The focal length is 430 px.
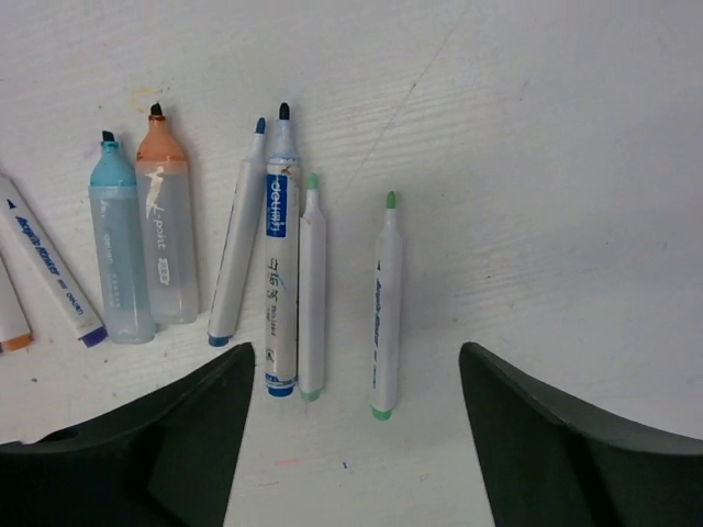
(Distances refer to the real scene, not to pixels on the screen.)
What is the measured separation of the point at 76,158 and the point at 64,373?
0.12 m

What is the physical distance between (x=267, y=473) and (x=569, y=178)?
217 millimetres

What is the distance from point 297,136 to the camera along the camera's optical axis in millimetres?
198

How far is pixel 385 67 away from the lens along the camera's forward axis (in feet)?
0.62

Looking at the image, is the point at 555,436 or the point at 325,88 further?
the point at 325,88

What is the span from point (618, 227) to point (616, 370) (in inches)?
2.79

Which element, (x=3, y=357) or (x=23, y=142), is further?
(x=3, y=357)

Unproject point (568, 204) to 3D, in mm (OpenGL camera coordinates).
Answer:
(95, 30, -195)

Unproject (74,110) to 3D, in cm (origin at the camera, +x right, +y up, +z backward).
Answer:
(-13.6, 7.6, -20.3)

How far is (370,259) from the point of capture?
208 millimetres

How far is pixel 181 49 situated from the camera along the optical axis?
19.3 centimetres

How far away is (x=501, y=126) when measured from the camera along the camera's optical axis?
19.0 cm

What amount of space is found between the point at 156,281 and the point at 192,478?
0.13 m

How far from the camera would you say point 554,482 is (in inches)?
3.16

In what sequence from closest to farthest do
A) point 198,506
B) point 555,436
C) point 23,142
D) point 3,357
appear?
1. point 555,436
2. point 198,506
3. point 23,142
4. point 3,357

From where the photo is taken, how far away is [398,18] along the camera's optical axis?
184 mm

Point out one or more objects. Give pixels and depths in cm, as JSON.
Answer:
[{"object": "light blue marker", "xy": [119, 247], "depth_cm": 20.2}, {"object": "orange marker", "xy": [165, 231], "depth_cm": 20.1}, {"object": "lone green pen", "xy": [385, 307], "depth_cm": 21.1}]

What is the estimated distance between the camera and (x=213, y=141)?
201 mm
